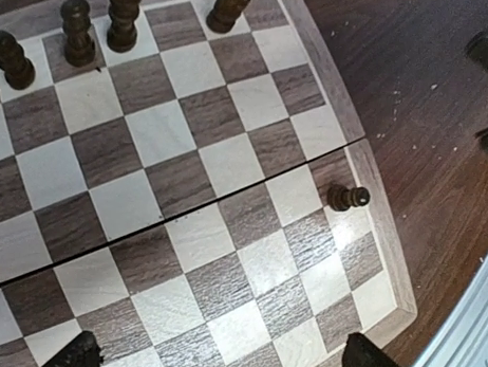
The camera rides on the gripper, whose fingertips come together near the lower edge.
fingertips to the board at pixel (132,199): Left 46mm / up 1mm / forward 91mm
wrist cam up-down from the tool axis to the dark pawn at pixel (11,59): Up 75mm
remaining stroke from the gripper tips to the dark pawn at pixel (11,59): 84mm
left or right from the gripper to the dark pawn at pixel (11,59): Left
